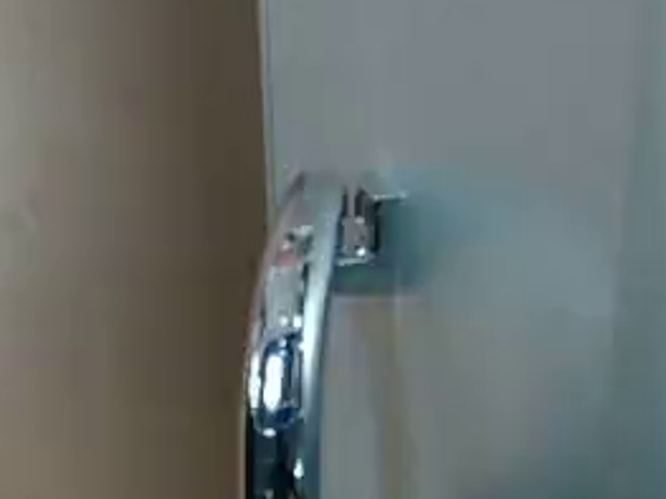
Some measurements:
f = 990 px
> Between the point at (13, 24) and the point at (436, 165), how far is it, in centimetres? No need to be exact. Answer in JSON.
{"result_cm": 25}
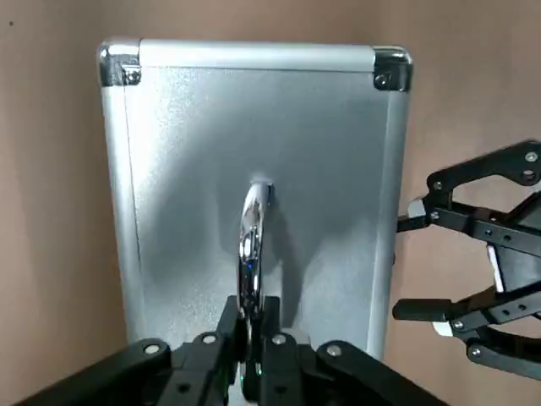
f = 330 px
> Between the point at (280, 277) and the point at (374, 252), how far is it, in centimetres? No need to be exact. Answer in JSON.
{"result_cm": 5}
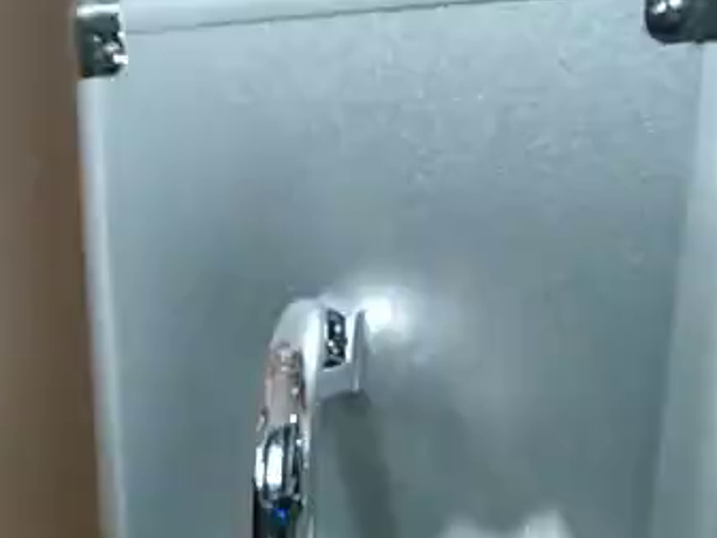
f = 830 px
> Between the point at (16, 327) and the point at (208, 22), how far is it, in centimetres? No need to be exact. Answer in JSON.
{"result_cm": 25}
